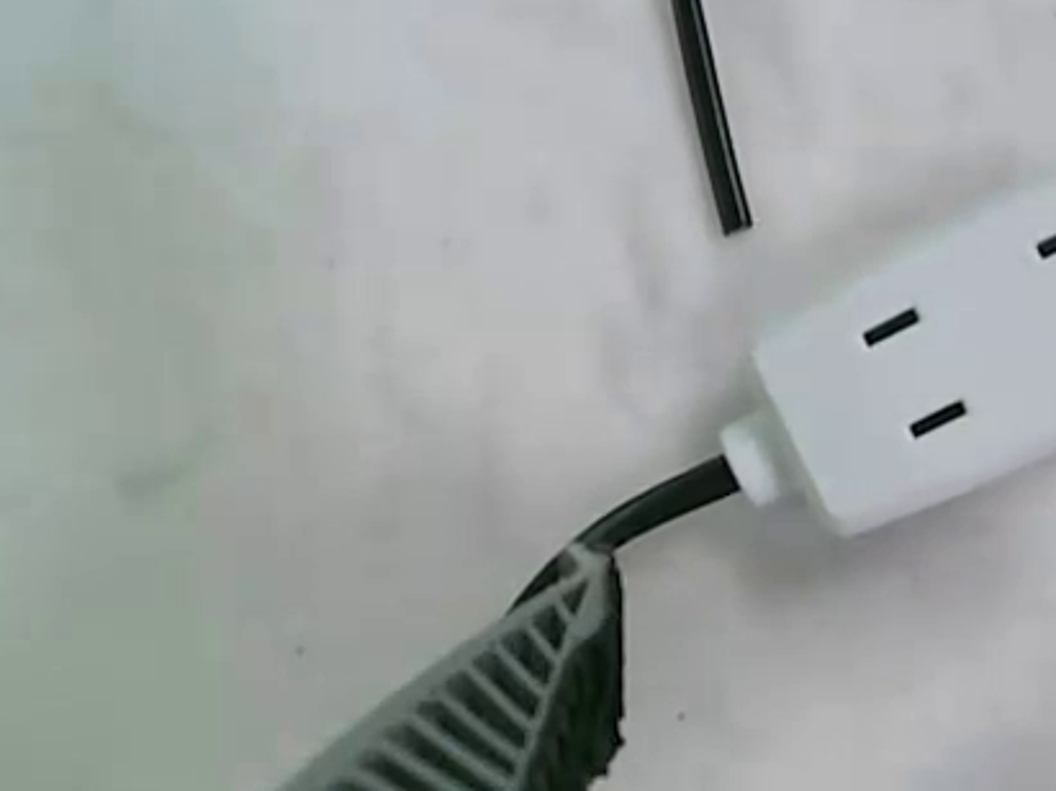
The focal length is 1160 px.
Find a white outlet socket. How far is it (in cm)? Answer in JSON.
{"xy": [972, 355], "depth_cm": 12.8}
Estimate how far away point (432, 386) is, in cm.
16.1
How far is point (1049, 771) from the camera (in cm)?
14.3
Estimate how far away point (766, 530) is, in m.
0.151
